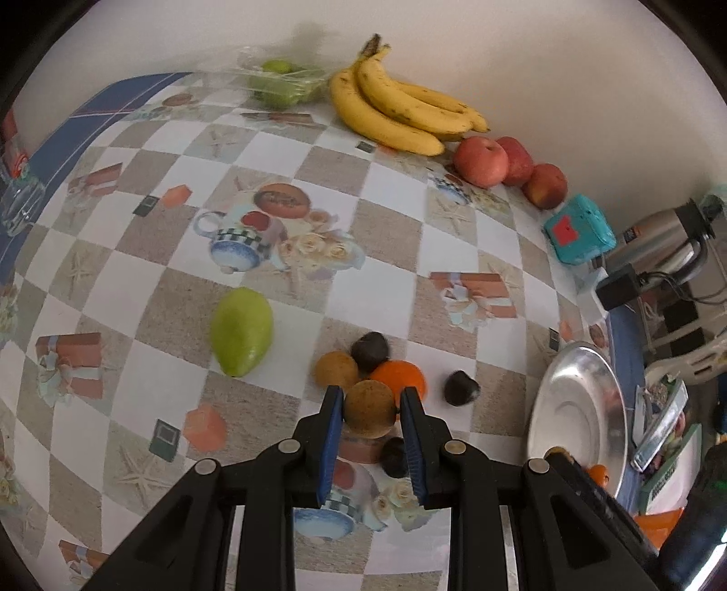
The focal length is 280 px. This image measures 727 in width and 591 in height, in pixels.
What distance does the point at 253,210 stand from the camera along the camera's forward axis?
0.21m

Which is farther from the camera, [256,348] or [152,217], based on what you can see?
[152,217]

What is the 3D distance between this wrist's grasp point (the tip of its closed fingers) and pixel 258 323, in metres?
0.07

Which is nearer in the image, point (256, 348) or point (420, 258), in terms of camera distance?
point (256, 348)

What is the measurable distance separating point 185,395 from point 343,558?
15.3 cm

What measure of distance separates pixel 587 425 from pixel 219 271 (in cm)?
42.1

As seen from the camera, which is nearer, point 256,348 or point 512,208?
point 256,348

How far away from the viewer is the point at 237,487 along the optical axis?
61mm

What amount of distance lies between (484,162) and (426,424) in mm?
321

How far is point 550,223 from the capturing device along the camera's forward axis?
1.102 ft

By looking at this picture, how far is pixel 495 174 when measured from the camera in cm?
28.8

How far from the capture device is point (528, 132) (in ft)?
1.09

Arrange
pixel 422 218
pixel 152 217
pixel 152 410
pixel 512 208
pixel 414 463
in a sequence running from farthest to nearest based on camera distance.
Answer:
pixel 512 208, pixel 422 218, pixel 152 217, pixel 152 410, pixel 414 463

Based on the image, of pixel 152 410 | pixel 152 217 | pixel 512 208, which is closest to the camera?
pixel 152 410

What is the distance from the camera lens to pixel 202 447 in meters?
0.14

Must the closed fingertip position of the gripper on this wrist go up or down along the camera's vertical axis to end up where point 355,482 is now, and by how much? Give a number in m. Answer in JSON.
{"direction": "down", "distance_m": 0.073}

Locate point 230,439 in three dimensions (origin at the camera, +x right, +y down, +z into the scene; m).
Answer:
(-0.087, 0.076, 0.149)

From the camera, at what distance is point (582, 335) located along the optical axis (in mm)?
294

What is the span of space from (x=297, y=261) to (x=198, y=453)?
0.16 metres

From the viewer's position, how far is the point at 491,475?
6.2 cm

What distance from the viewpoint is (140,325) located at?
0.498ft

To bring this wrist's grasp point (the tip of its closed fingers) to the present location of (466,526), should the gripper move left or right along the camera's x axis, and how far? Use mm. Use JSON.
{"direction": "right", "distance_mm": 22}

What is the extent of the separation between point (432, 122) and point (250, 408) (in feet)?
1.13

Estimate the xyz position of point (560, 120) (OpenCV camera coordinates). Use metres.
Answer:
(0.321, -0.333, 0.290)

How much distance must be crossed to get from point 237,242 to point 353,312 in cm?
10.8

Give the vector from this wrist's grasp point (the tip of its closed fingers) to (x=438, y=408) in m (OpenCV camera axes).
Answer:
(0.053, 0.032, 0.070)

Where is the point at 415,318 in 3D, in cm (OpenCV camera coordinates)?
(3.8, -0.1, 22.1)
